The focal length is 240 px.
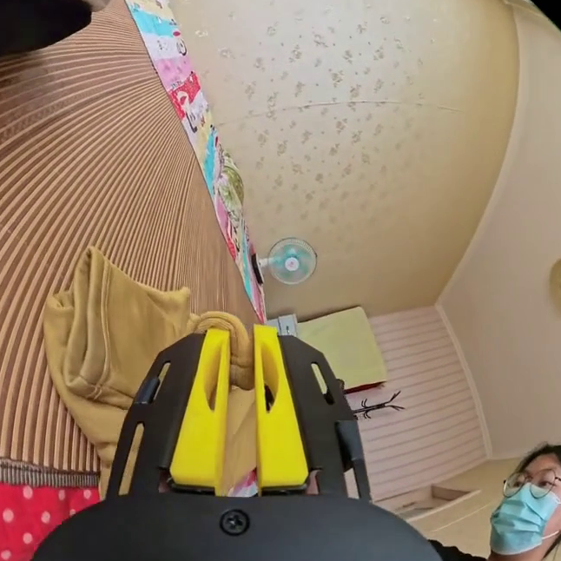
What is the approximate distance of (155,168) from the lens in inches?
17.41

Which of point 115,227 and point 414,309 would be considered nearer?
point 115,227

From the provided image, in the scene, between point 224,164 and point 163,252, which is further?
point 224,164

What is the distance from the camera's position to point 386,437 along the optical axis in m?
2.515

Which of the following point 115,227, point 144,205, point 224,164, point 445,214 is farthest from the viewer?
point 445,214

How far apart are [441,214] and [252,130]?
2.068m

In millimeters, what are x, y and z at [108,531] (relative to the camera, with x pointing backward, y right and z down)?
(-25, -37, 54)

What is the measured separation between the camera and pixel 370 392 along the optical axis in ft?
9.416

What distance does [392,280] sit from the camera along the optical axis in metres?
3.044

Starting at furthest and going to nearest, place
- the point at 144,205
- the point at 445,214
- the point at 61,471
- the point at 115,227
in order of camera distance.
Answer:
1. the point at 445,214
2. the point at 144,205
3. the point at 115,227
4. the point at 61,471

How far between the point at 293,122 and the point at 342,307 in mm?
2366

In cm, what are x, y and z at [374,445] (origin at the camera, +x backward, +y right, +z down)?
(-247.0, 124.8, 195.2)

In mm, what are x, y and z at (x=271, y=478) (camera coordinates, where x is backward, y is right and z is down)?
(-52, -1, 53)

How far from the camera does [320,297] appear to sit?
3.018 meters

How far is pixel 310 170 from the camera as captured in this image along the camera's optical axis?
1844 millimetres

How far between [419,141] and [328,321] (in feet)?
7.501

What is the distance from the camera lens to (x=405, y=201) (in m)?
2.193

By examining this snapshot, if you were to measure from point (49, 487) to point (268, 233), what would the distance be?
2.193 metres

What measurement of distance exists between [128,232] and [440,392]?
375.7 centimetres

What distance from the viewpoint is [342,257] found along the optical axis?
2.593 meters

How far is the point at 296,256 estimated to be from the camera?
204.7 cm

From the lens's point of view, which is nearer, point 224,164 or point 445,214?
point 224,164

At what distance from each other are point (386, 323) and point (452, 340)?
1071 mm
